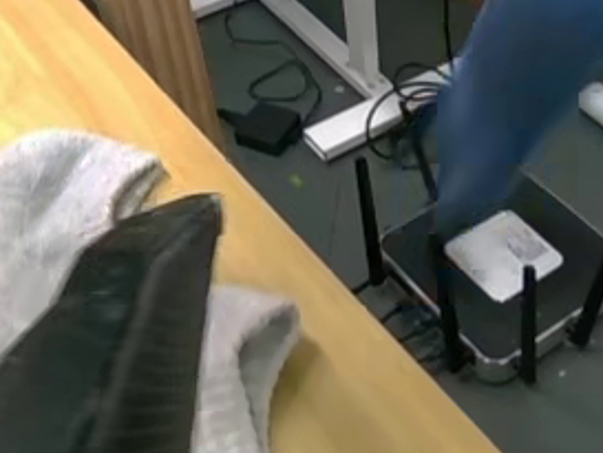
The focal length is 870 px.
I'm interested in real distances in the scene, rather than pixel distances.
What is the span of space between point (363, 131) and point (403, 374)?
97.8 centimetres

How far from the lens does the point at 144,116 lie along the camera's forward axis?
36.4cm

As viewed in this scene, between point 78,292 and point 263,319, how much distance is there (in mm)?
179

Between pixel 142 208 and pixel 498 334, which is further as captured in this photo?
pixel 498 334

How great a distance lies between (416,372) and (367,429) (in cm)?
2.4

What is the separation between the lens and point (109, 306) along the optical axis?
0.264 feet

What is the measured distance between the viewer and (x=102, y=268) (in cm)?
8.7

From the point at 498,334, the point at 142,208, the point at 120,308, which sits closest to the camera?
the point at 120,308

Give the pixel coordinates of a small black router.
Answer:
(511, 261)

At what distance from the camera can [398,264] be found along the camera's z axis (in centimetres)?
105.9

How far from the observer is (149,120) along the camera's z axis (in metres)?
0.361

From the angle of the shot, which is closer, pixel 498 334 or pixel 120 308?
pixel 120 308

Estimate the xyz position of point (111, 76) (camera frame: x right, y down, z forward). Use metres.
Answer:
(-0.084, -0.067, 0.388)

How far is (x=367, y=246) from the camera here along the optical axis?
1077 millimetres

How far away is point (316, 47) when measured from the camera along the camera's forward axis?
1.383 meters

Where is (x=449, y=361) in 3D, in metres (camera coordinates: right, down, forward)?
(0.168, 0.149, 0.985)

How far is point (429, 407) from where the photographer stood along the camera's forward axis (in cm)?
26.0

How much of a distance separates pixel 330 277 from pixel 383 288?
0.792 m
